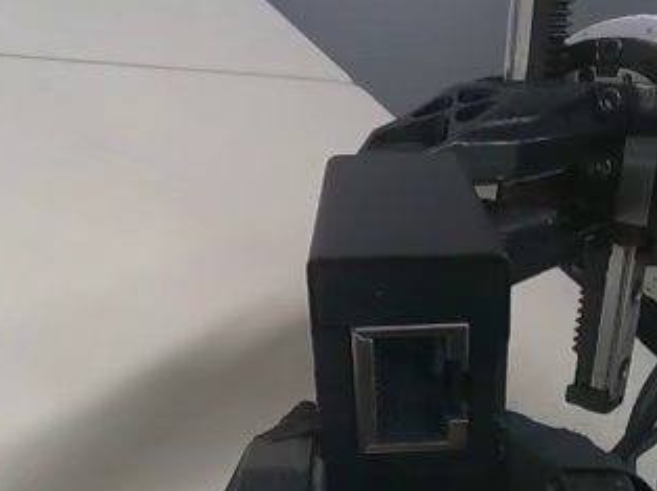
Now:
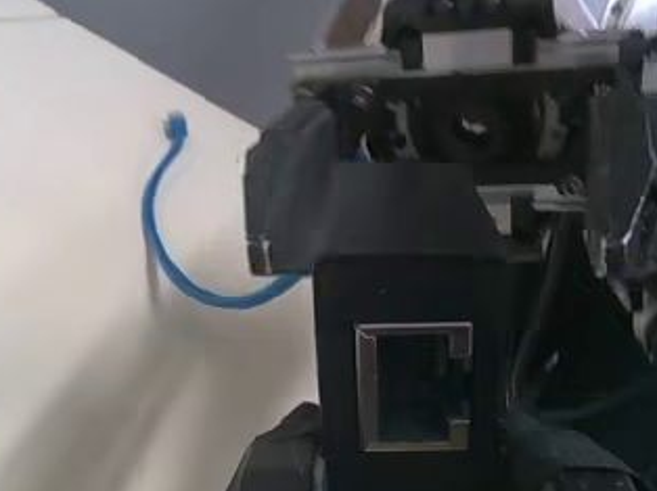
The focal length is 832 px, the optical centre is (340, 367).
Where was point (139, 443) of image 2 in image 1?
hidden
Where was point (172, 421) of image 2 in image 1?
hidden
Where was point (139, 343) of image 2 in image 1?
hidden
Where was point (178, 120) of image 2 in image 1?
hidden
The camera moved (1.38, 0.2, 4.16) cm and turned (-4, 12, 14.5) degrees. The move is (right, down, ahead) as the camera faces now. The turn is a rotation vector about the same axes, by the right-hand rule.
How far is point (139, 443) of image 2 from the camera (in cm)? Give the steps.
In image 1: hidden, so can't triangulate
Depth: about 25.5 cm
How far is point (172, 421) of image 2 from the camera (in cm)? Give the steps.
In image 1: hidden, so can't triangulate
Depth: about 27.3 cm
